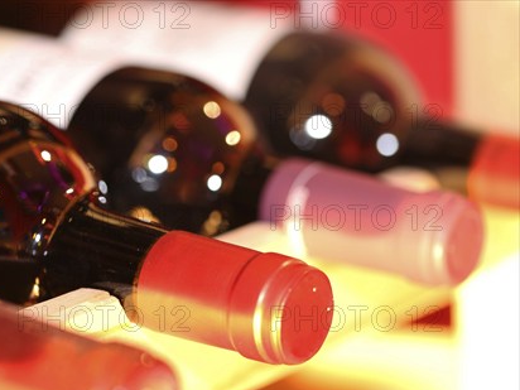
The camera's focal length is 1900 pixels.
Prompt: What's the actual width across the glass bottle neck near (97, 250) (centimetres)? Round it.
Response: 3 cm

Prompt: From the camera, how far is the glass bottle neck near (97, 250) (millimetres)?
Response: 519 mm

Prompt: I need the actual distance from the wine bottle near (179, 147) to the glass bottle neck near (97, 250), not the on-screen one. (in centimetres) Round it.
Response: 9 cm

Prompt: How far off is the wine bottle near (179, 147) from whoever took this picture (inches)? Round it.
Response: 23 in

